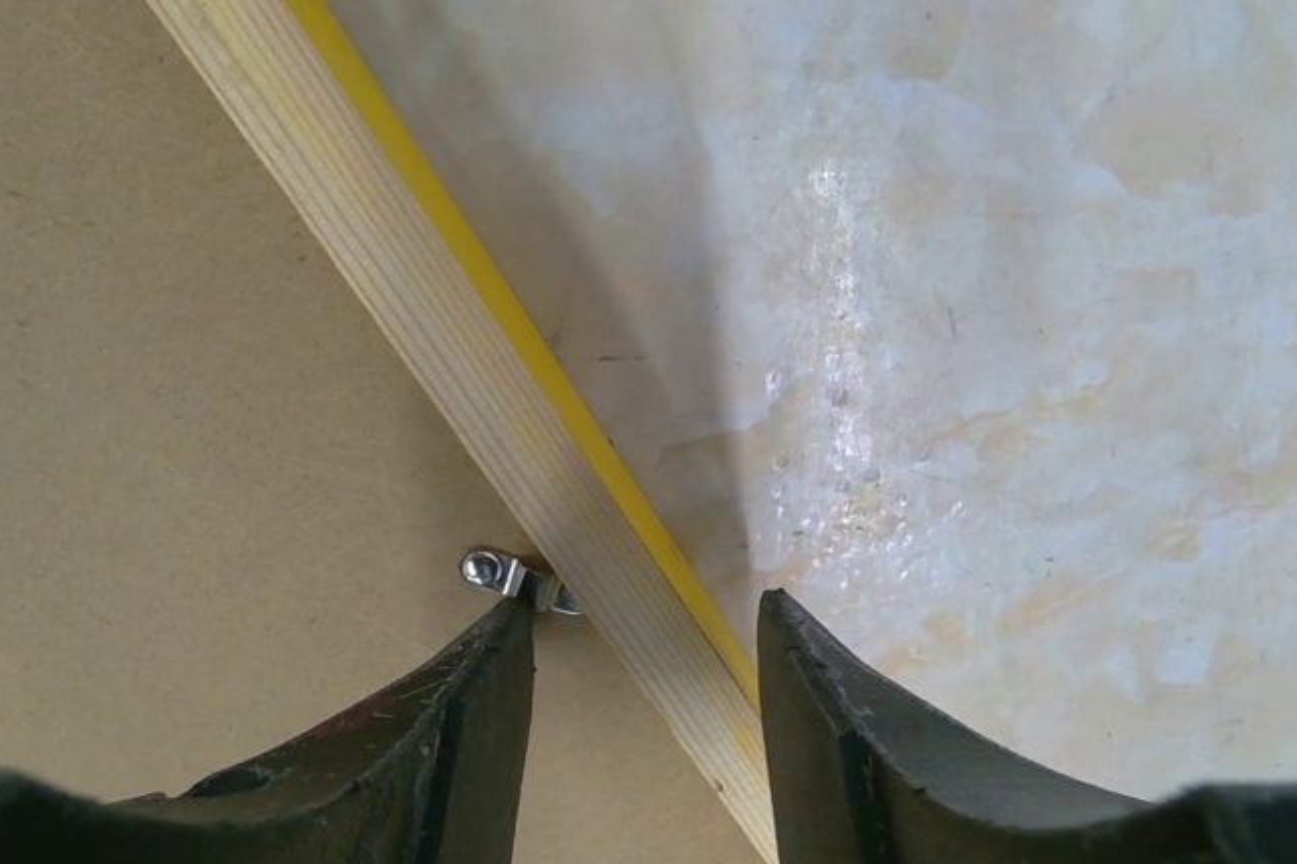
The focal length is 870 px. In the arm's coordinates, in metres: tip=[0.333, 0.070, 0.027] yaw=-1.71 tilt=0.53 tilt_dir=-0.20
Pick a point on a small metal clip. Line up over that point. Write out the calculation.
Small metal clip: at (492, 568)
Spot straight below the gripper: (644, 609)
Offset right in the image ≈ -0.027 m
Offset up in the image ≈ 0.003 m
Image right, in the arm's axes = (cos(yaw), sin(yaw)) = (cos(-1.71), sin(-1.71)) = (-0.139, -0.990)
Image up, in the arm's axes = (-sin(yaw), cos(yaw)) = (0.990, -0.139)
Move = offset right × image right + offset up × image up = -0.027 × (-0.139, -0.990) + 0.003 × (0.990, -0.139) = (0.007, 0.026) m
New position = tip + move = (0.333, 0.070) + (0.007, 0.026) = (0.340, 0.096) m
Length of the move = √(0.007² + 0.026²) = 0.027 m
Already lined up (within 0.02 m)? 0.027 ≥ 0.02, so no
